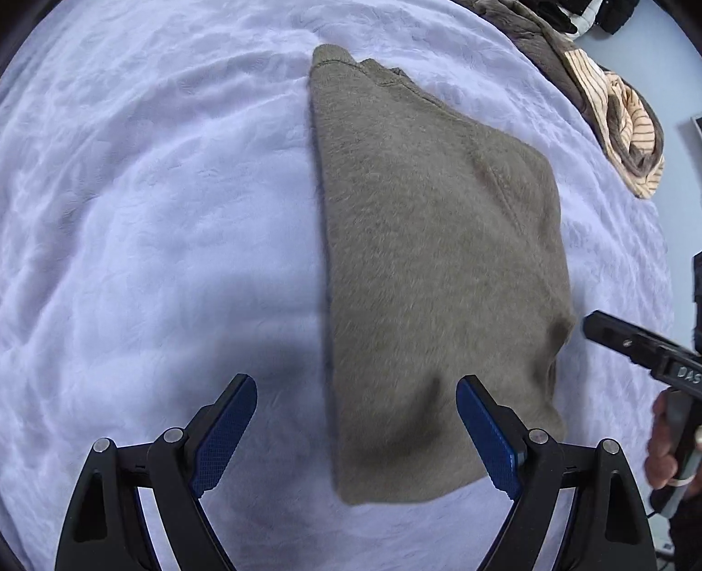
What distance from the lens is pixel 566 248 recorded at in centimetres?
23.2

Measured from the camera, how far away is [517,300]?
177 millimetres

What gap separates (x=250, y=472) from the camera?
0.157 m

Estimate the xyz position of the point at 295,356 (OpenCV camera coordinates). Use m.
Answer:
(-0.036, 0.046, 0.176)

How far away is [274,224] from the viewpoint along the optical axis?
181 mm

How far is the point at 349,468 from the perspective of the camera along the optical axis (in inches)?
6.18

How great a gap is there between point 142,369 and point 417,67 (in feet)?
1.230

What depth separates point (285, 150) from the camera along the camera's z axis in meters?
0.183

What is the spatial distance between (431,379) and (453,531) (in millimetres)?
183

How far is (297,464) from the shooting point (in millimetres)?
166

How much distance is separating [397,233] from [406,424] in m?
0.115

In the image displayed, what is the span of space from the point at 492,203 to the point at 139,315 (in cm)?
26.8

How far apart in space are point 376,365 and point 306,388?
2.08 inches

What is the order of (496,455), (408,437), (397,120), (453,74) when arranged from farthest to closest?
(453,74), (397,120), (408,437), (496,455)

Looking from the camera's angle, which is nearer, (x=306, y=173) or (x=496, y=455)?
(x=496, y=455)

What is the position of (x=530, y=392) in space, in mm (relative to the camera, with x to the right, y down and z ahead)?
(142, 82, 178)

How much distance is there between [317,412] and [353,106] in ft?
0.717

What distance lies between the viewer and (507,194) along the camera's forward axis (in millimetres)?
193

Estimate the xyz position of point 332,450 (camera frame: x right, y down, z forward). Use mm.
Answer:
(-13, 114, 171)

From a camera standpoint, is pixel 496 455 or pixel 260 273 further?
pixel 260 273

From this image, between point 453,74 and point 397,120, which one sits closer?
point 397,120

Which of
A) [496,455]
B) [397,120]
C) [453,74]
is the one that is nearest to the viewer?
[496,455]

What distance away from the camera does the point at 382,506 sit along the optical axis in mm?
172
